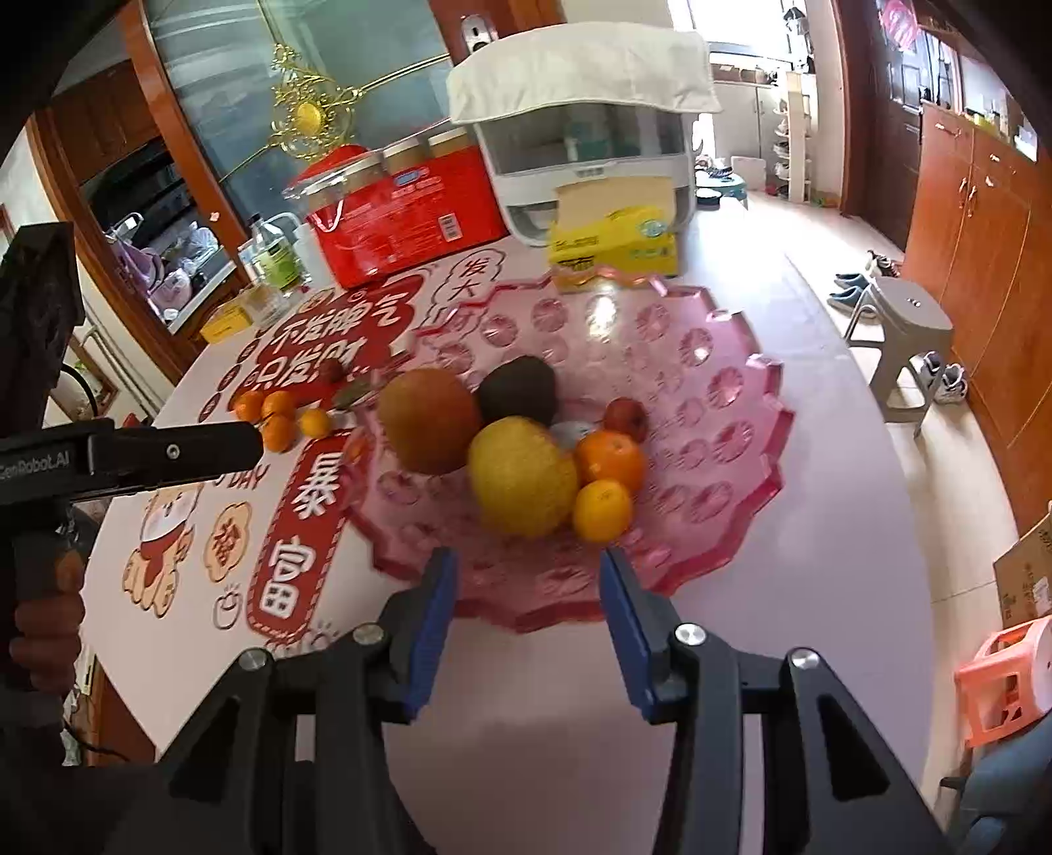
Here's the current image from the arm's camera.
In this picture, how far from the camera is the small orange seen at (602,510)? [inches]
Somewhere near 7.8 in.
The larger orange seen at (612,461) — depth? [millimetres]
Roughly 224 mm.
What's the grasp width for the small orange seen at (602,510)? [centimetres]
Around 3.1 cm, I'd say.
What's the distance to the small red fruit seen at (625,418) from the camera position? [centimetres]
It's roughly 25.2 cm from the lens.
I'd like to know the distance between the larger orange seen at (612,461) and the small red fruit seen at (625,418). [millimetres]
Just about 41 mm.
